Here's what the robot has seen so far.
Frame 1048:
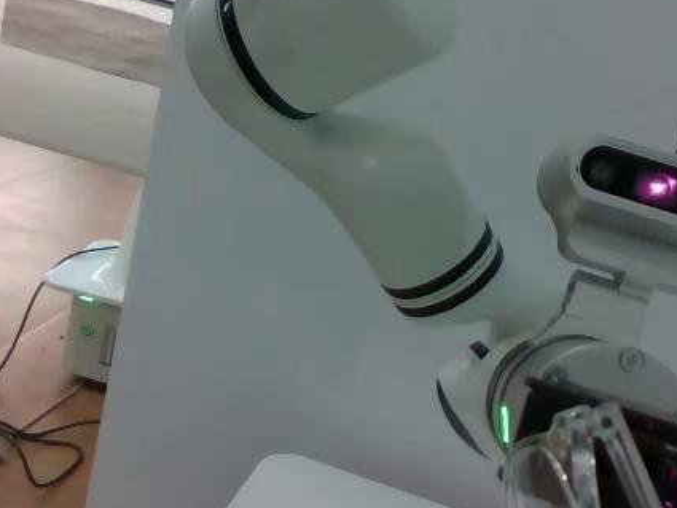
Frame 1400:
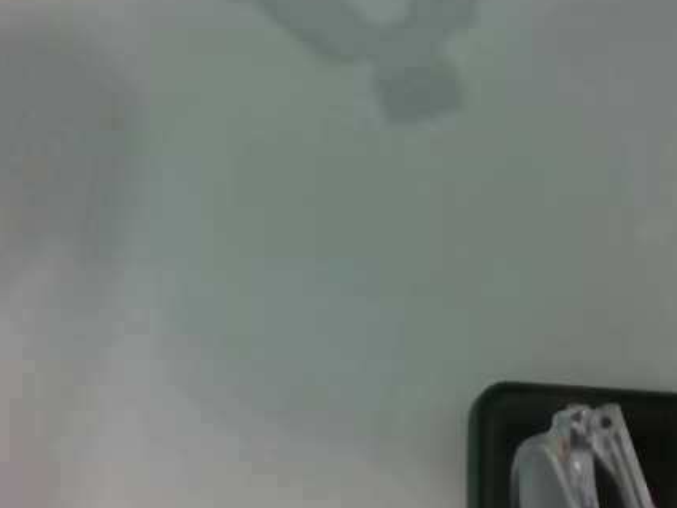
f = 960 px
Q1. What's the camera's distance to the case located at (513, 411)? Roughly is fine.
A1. ~10 in.

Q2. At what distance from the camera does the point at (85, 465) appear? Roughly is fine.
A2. ~10 in.

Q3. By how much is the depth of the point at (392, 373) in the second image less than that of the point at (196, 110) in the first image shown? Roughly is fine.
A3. 19 in.

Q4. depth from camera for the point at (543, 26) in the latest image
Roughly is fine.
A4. ~12 in.

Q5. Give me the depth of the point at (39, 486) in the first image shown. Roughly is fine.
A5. ~72 in.

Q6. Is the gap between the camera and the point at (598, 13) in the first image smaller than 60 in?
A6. Yep.

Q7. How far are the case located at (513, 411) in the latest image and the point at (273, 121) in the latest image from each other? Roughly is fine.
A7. ~4 in.

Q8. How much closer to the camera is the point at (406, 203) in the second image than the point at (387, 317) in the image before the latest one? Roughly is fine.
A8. 18 in.

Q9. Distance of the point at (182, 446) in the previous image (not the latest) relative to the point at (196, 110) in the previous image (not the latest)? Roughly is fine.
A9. ~11 in.

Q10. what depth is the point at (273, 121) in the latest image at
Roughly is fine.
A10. ~12 in.

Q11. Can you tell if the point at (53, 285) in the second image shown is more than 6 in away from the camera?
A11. Yep.

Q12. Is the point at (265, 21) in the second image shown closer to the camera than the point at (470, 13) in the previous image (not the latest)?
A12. Yep.

